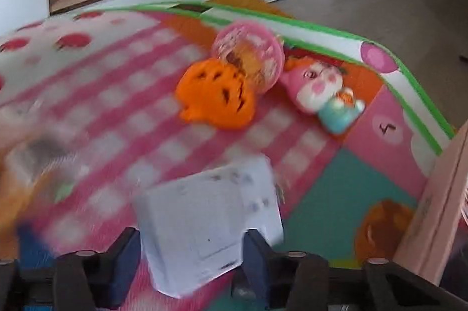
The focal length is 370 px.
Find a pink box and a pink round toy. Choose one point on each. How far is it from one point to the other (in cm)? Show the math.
Pink box: pixel (445, 197), depth ≈ 17.9 cm
Pink round toy: pixel (250, 52), depth ≈ 26.0 cm
Difference across the image ≈ 14.4 cm
Depth difference = 26.0 − 17.9 = 8.1 cm
Total distance = √(difference across the image² + depth difference²) = √(14.4² + 8.1²) = 16.5 cm
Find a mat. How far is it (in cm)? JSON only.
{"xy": [110, 111], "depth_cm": 24.7}
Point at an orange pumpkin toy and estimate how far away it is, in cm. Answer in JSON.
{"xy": [218, 101], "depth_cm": 24.4}
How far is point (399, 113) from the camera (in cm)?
29.9
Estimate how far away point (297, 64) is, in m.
0.266
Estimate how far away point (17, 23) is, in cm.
76.4
